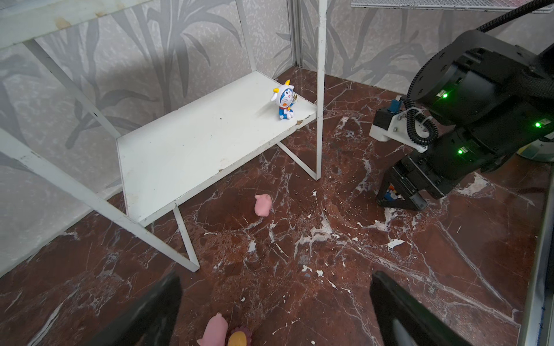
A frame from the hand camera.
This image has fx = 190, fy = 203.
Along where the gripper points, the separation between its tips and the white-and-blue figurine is 224 mm.
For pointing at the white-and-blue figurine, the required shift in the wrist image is up.
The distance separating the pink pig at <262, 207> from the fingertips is 283 mm.
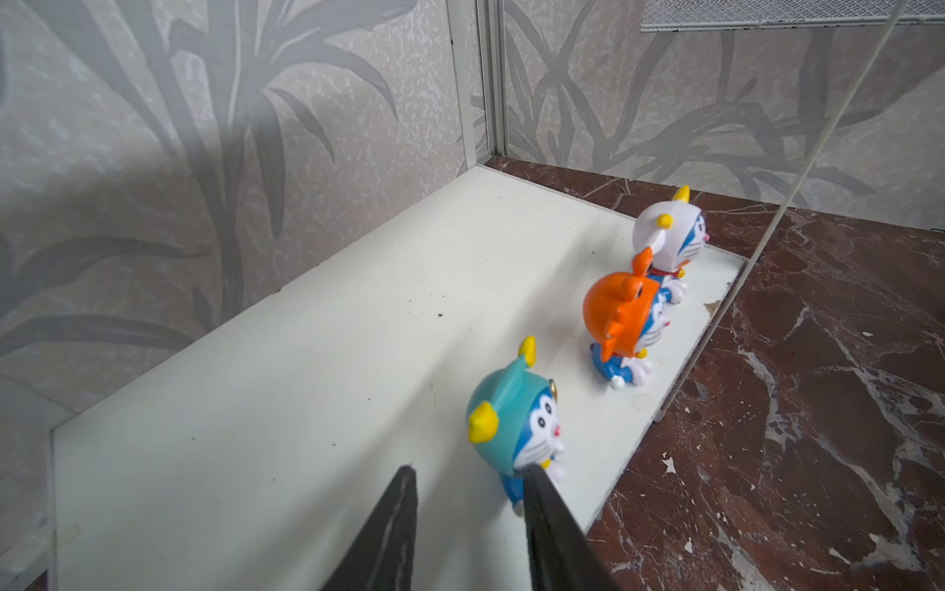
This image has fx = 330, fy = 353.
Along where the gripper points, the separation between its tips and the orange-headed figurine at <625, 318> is 31 mm.
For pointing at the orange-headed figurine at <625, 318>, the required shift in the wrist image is up.
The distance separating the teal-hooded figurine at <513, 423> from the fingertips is 22 mm.
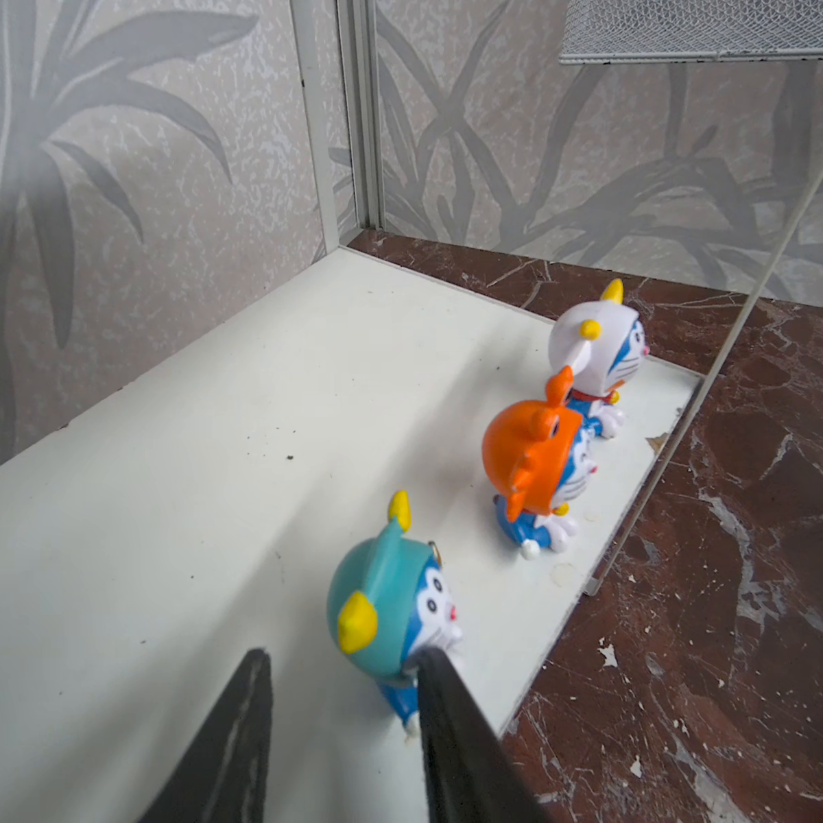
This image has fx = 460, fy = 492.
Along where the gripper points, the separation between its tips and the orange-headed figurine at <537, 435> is 36 mm.
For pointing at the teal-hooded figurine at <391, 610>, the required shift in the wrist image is up.
